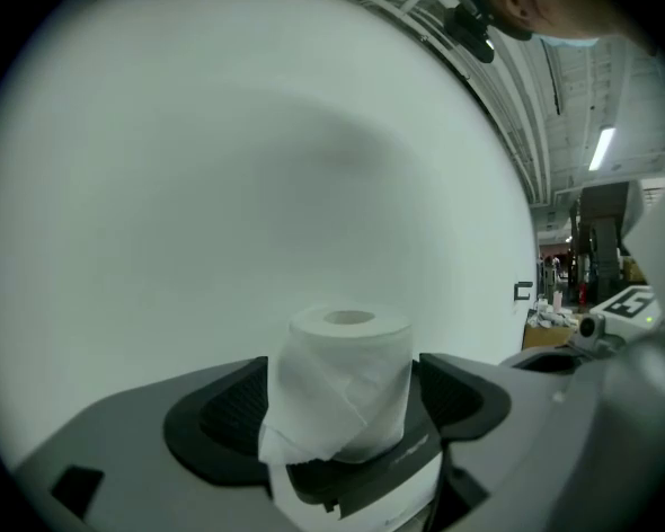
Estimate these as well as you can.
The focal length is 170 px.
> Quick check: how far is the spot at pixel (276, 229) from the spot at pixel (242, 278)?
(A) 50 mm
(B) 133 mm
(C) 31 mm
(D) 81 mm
(A)
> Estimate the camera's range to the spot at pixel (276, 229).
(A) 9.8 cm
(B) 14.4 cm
(B)
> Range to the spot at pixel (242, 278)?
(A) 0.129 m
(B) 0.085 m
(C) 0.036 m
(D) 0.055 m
(A)
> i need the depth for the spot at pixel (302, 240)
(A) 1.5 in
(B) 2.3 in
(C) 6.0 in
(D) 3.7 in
(C)
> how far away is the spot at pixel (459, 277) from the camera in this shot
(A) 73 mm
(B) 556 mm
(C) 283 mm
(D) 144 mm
(C)
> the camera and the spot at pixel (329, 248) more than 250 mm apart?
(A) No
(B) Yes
(A)
